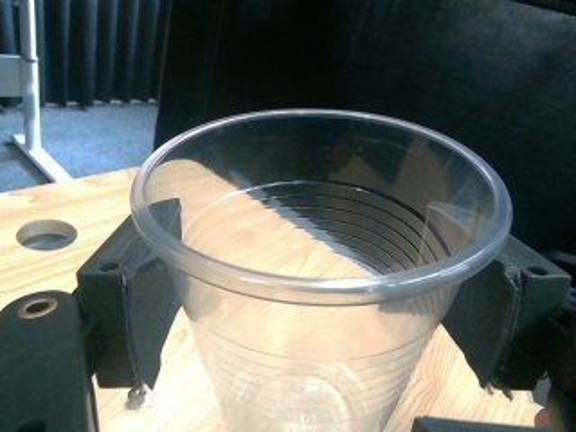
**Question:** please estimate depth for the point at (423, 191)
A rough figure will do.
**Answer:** The point at (423, 191) sits about 0.10 meters away.

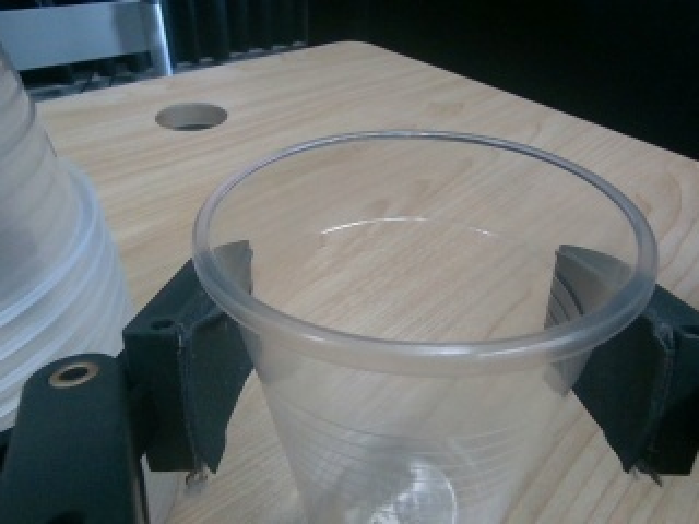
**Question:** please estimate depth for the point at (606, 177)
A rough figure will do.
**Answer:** The point at (606, 177) sits about 0.31 meters away.

